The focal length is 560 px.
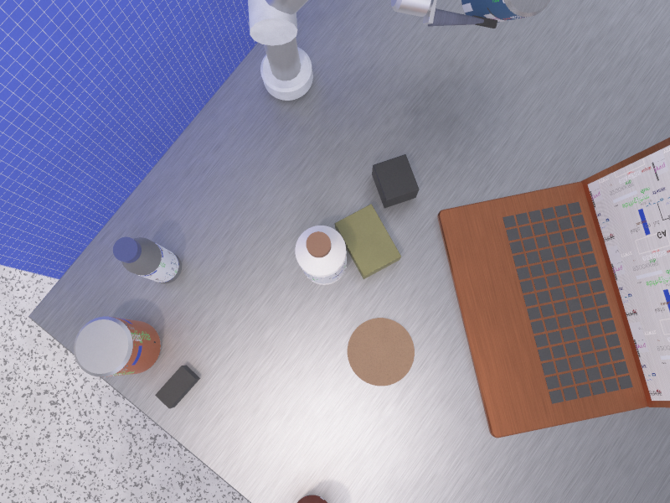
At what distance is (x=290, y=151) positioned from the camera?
33.09 inches

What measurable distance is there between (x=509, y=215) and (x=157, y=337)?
1.731 feet

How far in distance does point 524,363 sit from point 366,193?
325 millimetres

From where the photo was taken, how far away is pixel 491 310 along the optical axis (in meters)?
0.78

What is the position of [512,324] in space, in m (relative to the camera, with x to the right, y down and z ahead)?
(0.246, 0.100, 0.773)

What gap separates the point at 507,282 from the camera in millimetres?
783

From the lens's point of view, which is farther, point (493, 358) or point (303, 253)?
point (493, 358)

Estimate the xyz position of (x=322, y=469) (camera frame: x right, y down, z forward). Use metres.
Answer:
(-0.016, 0.296, 0.758)

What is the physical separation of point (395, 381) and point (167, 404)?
31.3cm

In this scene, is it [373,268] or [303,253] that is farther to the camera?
[373,268]

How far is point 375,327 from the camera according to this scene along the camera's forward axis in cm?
78.6

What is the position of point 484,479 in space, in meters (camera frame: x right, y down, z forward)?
(0.200, 0.305, 0.749)

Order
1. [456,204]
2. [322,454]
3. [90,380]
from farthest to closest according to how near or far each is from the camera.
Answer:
[90,380] > [456,204] > [322,454]

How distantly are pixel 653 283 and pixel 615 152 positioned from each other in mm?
217

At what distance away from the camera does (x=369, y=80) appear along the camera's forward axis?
857mm

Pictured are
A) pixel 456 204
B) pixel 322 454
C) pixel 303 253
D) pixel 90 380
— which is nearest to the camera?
pixel 303 253

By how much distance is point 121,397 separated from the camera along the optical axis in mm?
1395

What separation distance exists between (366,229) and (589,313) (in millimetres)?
328

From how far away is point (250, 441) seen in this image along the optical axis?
30.23 inches

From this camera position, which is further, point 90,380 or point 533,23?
point 90,380

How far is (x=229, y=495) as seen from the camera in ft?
4.42

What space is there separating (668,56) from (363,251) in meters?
0.56

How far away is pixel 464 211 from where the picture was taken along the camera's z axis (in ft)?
2.63
